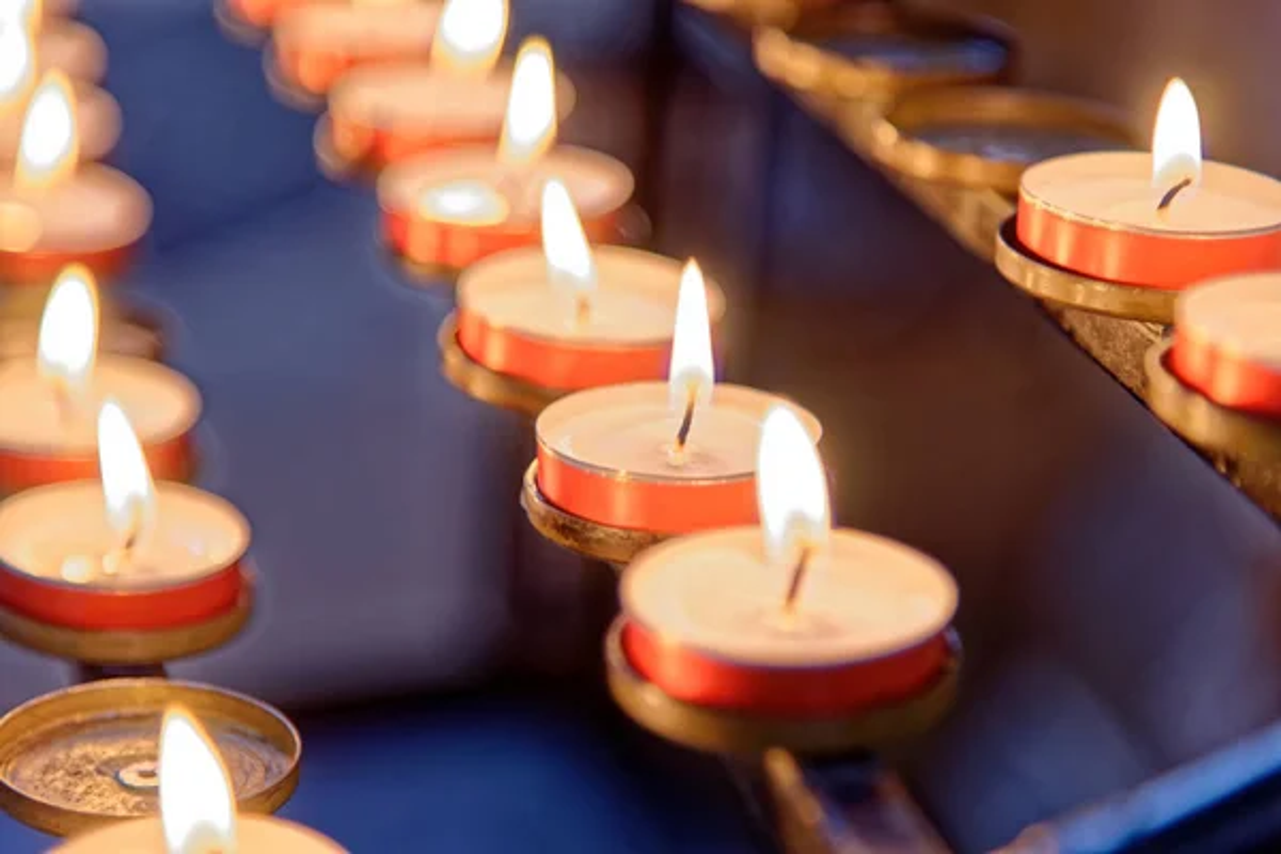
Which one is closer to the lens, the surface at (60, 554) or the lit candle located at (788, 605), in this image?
The closer one is the lit candle located at (788, 605).
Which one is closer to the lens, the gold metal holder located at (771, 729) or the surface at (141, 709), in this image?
The closer one is the gold metal holder located at (771, 729).
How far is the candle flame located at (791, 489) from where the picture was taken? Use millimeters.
Maybe 385 millimeters.
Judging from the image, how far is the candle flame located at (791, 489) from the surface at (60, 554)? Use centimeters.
They're about 11.8 centimeters apart.
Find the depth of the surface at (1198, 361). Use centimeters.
Looks like 38.4 centimeters.
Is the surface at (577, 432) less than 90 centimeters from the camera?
Yep.
